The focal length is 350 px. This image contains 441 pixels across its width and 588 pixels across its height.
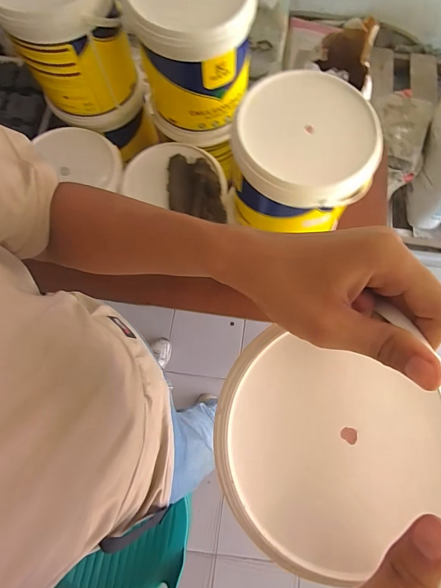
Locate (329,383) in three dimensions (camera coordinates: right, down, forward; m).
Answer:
(0.082, 0.066, 0.255)

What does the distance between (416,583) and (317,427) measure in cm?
11.0

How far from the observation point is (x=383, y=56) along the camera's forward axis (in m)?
1.559

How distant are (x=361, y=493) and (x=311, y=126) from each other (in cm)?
39.1

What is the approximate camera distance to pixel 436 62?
1.666 metres

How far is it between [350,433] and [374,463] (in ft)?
0.080

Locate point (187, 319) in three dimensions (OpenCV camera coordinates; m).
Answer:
(-0.126, 0.102, 1.428)

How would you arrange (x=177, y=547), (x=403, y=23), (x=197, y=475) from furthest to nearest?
(x=403, y=23), (x=177, y=547), (x=197, y=475)

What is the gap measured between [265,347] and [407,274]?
116mm

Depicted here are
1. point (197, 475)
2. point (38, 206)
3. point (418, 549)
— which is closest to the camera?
point (418, 549)

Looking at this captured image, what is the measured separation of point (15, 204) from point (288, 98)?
33.2 cm

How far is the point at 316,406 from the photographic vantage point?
25.7 centimetres

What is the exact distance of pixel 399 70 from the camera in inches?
66.77

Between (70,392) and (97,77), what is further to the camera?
(97,77)

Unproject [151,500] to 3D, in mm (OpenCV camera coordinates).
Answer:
(-92, 283, 496)

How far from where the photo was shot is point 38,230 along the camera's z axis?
1.040 feet

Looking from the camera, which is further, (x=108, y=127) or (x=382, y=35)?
(x=382, y=35)

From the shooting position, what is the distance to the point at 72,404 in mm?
307

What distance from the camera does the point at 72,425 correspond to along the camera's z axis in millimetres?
303

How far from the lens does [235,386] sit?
0.832ft

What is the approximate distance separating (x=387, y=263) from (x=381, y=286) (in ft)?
0.055

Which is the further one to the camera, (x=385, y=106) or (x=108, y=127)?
(x=385, y=106)

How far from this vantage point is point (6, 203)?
0.277 meters
